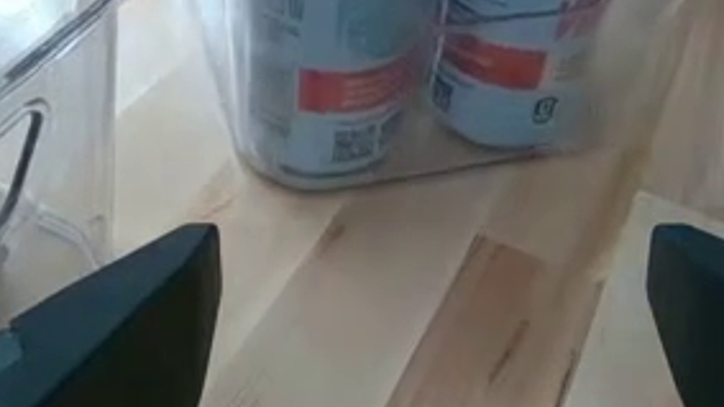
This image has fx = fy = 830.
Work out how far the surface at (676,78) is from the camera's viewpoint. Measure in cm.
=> 35.0 centimeters
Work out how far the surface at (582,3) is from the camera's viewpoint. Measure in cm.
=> 26.1 centimeters
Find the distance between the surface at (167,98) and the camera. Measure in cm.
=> 31.4 centimeters
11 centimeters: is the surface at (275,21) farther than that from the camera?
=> Yes
